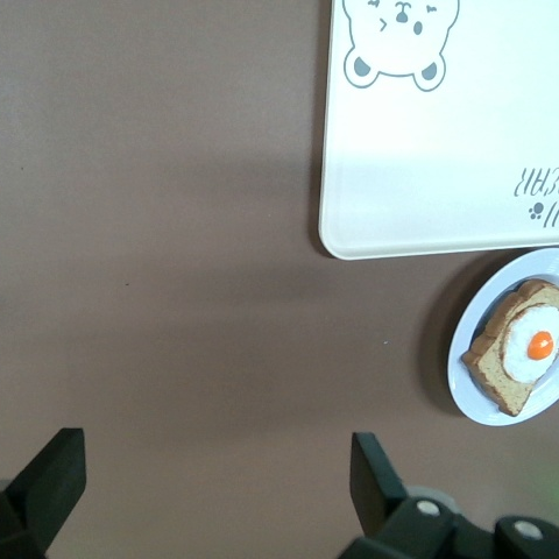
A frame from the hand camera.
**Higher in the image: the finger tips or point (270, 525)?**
the finger tips

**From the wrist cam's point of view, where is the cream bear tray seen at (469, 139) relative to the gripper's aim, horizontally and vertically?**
right by 23.0 cm, up by 18.1 cm

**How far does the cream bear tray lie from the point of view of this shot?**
roughly 44.4 cm

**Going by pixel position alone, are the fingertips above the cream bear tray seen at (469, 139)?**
no

